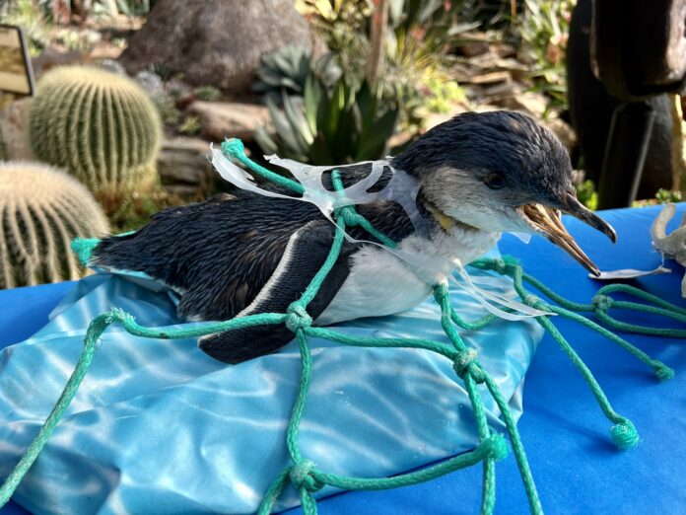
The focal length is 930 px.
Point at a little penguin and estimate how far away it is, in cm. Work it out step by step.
Location: (362, 276)
Edge pixels: (94, 264), (571, 174)
Apparent span = √((571 − 94)² + (264 − 174)²) = 485 px
True span ≈ 29.0 cm
Distance from the camera = focal length × true span / apparent span = 930 × 29.0 / 485 = 55.6 cm
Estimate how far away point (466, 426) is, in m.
0.537
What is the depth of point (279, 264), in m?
0.546
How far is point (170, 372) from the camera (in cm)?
56.2
